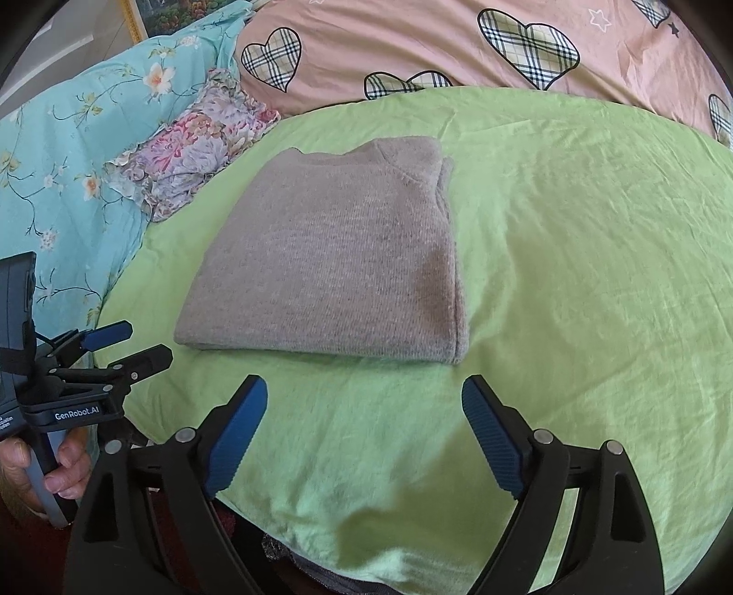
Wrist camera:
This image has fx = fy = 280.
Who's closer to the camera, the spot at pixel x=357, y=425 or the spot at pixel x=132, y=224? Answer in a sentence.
In the comparison between the spot at pixel x=357, y=425 and the spot at pixel x=132, y=224, the closer to the camera is the spot at pixel x=357, y=425.
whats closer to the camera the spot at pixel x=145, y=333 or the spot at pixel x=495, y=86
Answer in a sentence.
Of the spot at pixel x=145, y=333 and the spot at pixel x=495, y=86, nearest the camera position is the spot at pixel x=145, y=333.
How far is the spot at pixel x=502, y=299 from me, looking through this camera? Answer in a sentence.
The camera is separated from the spot at pixel x=502, y=299 by 18.8 centimeters.
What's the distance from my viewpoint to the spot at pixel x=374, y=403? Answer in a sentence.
Measured from the camera, the spot at pixel x=374, y=403 is 16.2 centimeters away.
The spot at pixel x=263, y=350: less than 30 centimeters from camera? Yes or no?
yes
